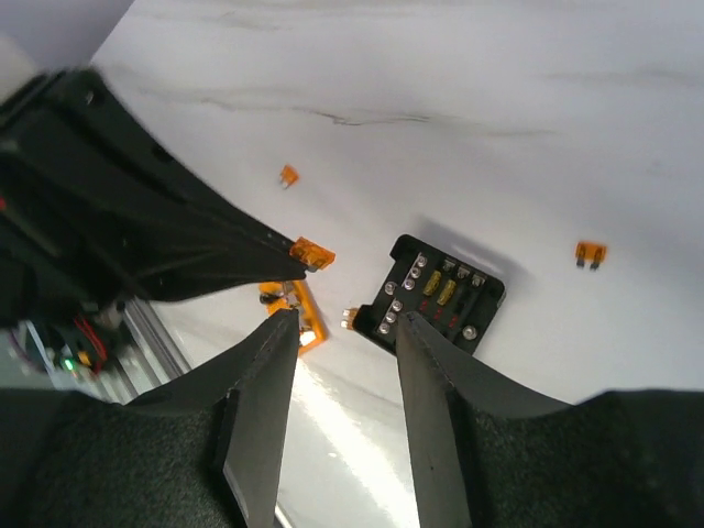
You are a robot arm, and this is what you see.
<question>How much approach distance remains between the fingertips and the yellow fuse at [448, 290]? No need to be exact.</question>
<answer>0.11 metres</answer>
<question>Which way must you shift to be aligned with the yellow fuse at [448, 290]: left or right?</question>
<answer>right</answer>
